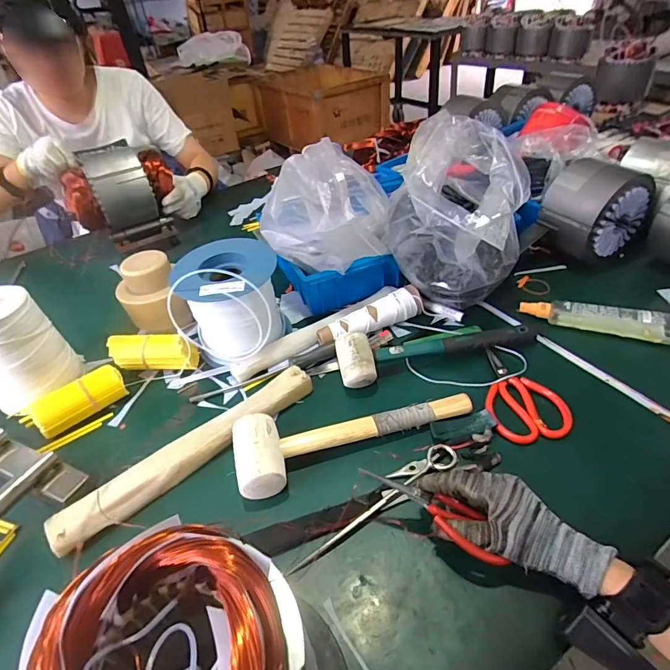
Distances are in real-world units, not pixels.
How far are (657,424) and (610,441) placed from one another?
61 millimetres

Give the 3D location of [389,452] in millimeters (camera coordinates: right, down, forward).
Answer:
(65, 140, 515)

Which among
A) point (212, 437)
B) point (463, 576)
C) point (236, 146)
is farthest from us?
point (236, 146)

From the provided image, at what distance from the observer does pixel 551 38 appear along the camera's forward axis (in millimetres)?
1618

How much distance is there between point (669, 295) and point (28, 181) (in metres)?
1.211

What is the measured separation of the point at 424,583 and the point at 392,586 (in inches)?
1.19

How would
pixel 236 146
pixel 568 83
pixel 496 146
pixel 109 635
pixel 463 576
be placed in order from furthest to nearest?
pixel 236 146 > pixel 568 83 > pixel 496 146 > pixel 463 576 > pixel 109 635

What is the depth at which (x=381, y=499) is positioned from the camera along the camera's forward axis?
1.532 feet

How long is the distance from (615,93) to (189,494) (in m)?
1.486

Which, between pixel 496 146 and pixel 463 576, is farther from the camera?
pixel 496 146

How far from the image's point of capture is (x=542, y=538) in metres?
0.383

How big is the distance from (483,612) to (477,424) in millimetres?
196

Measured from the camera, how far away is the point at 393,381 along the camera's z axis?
59.7 cm

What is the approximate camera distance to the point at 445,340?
0.610 m

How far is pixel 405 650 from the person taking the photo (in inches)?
14.66

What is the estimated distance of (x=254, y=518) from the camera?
1.541 ft

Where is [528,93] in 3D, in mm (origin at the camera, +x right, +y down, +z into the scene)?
(461, -575, 1024)

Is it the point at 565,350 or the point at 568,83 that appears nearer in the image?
the point at 565,350

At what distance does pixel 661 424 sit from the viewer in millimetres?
501

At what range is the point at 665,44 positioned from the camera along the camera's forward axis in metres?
1.577

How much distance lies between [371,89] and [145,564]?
271.8 centimetres

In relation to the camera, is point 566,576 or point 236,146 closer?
point 566,576

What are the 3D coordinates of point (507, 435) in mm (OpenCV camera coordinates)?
(207, 120, 517)
